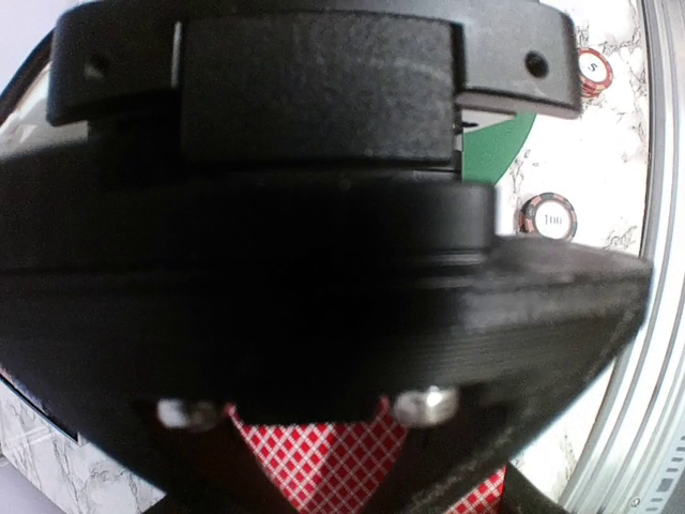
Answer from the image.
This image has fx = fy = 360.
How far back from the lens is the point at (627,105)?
About 21.7 centimeters.
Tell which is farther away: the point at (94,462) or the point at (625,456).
The point at (94,462) lies farther out.
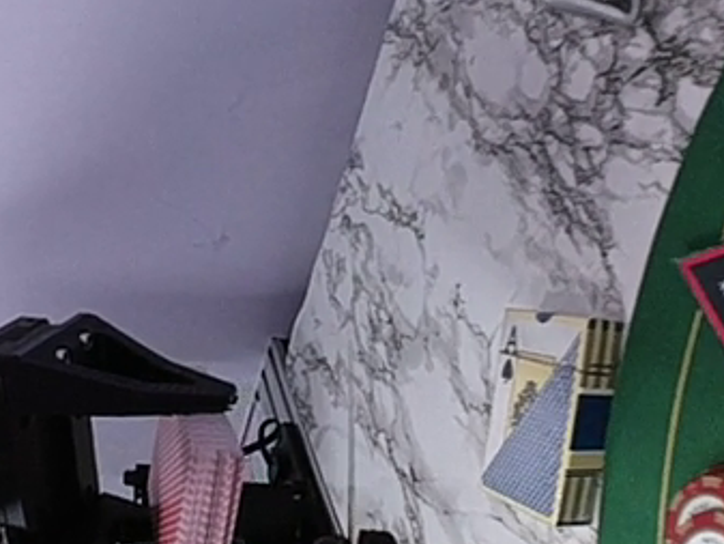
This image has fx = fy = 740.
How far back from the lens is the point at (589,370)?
About 29.8 centimeters.
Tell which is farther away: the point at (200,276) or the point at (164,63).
The point at (200,276) lies farther out.
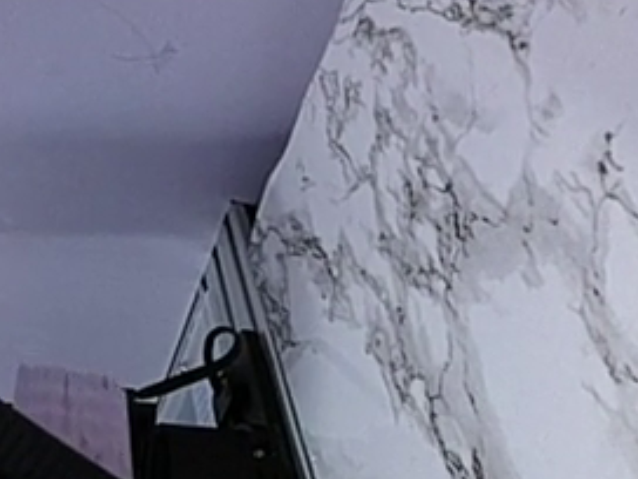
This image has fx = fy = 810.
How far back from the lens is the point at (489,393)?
About 28.2 centimeters.
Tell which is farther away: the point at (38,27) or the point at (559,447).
The point at (38,27) lies farther out.
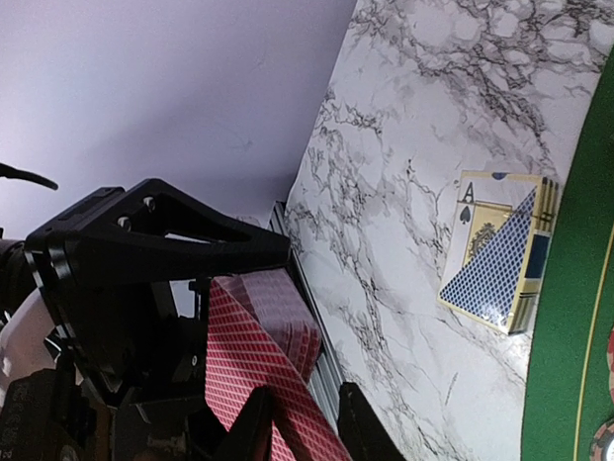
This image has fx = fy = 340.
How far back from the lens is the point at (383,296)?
About 30.9 centimeters.
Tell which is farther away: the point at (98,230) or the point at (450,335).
The point at (450,335) lies farther out.
